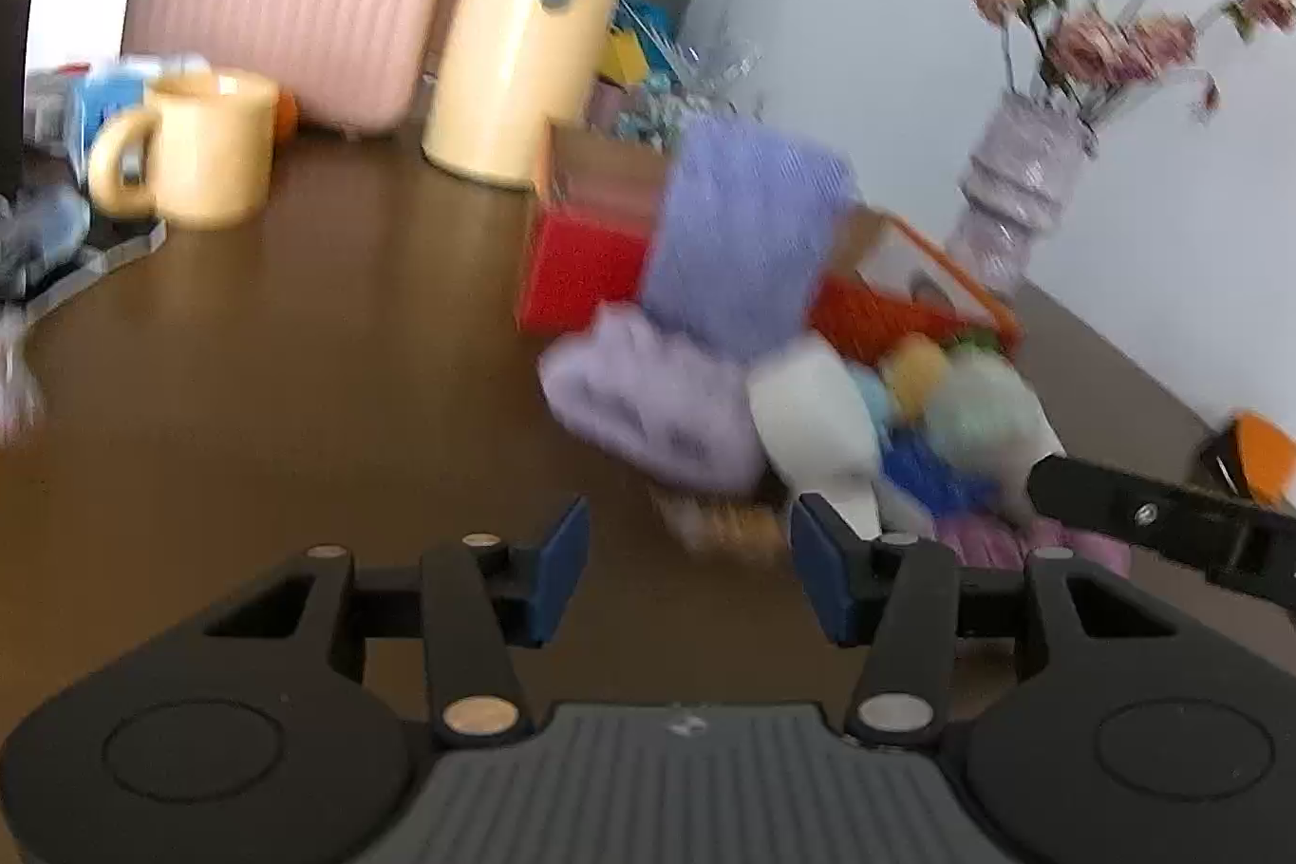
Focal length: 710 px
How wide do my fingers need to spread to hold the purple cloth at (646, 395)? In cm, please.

5.8 centimeters

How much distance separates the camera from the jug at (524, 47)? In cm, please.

53.7 centimeters

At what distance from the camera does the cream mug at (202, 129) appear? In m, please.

0.336 meters

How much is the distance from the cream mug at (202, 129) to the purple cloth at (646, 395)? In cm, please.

31.2 centimeters

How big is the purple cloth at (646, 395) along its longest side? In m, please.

0.104 meters

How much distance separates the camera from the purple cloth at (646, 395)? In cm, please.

28.8 centimeters

